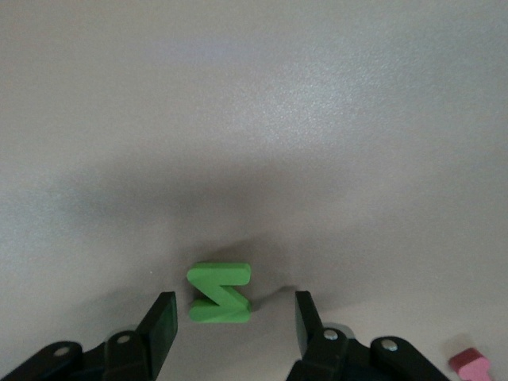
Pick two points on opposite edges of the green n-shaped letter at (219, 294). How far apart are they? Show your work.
Real size ~ 3.1 cm
Edge pixels: (219, 263), (219, 322)
Size in pixels = 322 - 263 = 59 px
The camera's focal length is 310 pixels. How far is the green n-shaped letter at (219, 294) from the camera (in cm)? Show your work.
Distance from the camera = focal length * real size / size in pixels = 310 * 3.1 / 59 = 16.3 cm
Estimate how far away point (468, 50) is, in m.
0.145
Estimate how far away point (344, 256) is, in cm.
15.8
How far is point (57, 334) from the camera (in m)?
0.164
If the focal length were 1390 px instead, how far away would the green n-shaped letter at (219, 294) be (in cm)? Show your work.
Distance from the camera = focal length * real size / size in pixels = 1390 * 3.1 / 59 = 73.0 cm
